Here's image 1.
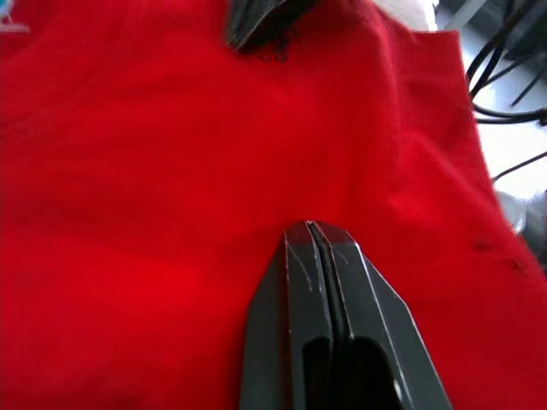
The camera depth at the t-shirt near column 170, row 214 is 9.0 cm.
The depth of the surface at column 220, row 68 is 11.2 cm.
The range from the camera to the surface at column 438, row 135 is 12.6 cm.
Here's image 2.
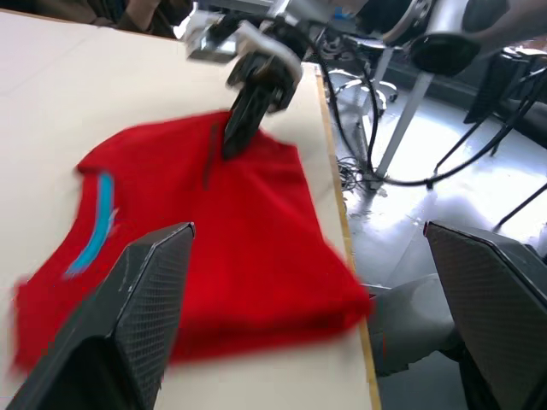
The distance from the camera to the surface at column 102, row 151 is 28.4 cm.
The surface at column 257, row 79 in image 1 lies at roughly 11.6 cm from the camera.
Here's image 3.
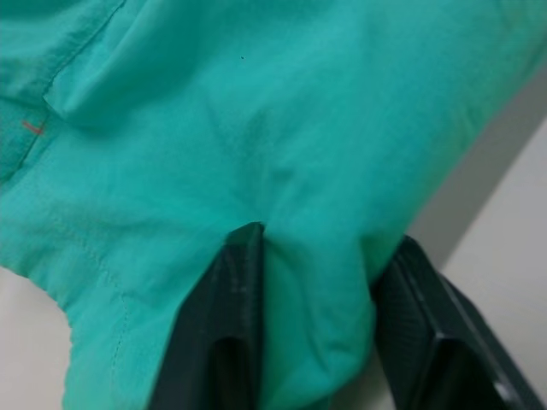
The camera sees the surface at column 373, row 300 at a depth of 7.2 cm.
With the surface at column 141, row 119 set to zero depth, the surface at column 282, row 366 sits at -3.4 cm.
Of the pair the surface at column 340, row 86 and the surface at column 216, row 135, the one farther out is the surface at column 216, row 135.
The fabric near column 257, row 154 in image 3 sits 8.9 cm from the camera.
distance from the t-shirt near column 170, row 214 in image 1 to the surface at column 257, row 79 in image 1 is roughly 5.7 cm
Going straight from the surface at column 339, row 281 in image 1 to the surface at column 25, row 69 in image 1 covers 10.4 cm.
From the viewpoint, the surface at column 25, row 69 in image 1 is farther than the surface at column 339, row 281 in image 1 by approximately 3.0 cm.
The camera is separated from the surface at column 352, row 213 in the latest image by 6.8 cm.
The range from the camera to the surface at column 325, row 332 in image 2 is 21.0 cm.
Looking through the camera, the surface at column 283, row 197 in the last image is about 8.2 cm away.
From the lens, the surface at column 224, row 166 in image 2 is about 29.2 cm away.
